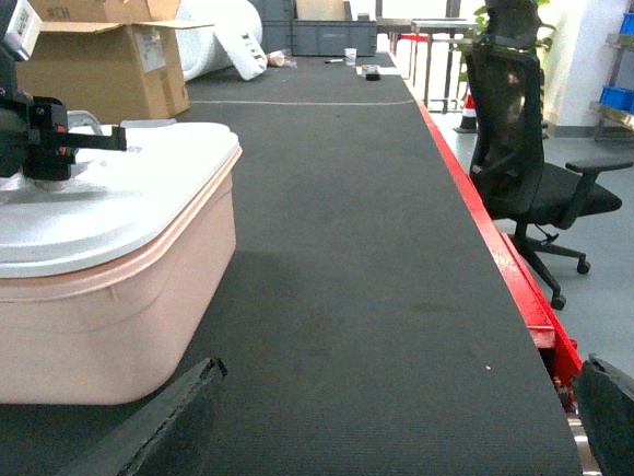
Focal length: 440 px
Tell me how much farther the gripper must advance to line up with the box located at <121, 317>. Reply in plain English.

Around 164 mm forward.

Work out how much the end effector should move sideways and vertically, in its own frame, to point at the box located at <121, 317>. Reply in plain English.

Go 171 mm left and 105 mm down.

